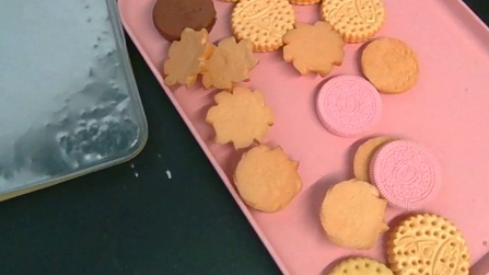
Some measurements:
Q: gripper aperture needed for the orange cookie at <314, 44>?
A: 1.6 inches
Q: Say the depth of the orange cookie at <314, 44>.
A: 13.1 inches
